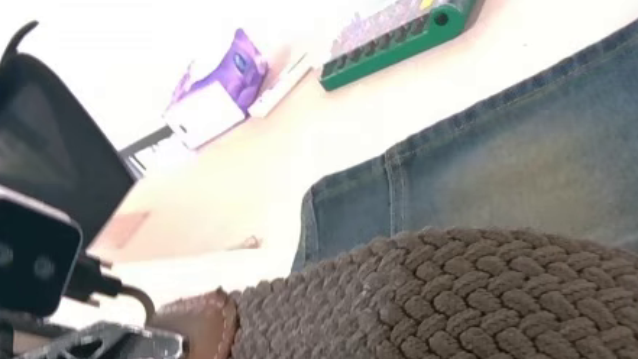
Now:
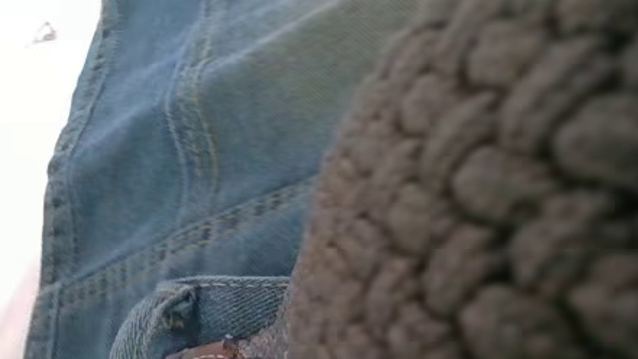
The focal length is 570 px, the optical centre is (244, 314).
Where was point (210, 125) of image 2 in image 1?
hidden
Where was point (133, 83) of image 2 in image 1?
hidden
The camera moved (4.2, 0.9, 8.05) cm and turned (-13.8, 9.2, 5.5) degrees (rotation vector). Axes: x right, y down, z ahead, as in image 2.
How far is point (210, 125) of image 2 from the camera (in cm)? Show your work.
In image 1: hidden, so can't triangulate
Depth by eye ≈ 19.6 cm
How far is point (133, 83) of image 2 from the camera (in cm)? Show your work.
In image 1: hidden, so can't triangulate
Depth by eye ≈ 23.6 cm
